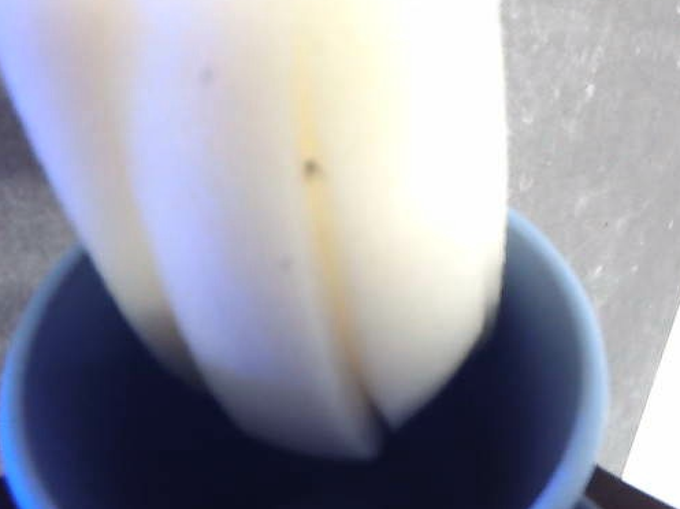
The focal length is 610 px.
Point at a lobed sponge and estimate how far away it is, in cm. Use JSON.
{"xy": [275, 201], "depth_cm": 6.5}
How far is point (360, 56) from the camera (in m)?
0.061
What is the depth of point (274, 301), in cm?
7.2
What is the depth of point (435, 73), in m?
0.064
